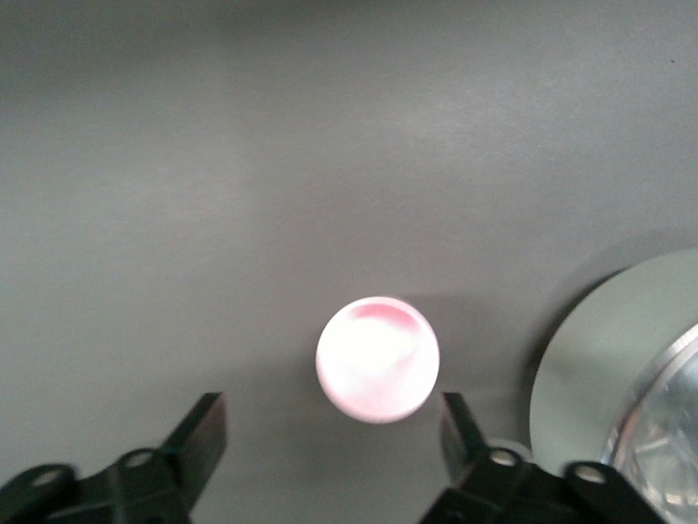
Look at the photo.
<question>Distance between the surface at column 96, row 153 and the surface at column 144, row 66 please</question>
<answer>87 millimeters</answer>
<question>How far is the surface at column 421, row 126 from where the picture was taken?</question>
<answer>334 millimeters</answer>
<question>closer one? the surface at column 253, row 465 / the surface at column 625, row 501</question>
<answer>The surface at column 625, row 501</answer>
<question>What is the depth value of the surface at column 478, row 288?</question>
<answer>336 millimeters</answer>
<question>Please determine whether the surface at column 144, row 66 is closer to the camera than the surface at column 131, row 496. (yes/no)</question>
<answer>No</answer>
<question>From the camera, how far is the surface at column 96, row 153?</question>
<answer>368 millimeters</answer>
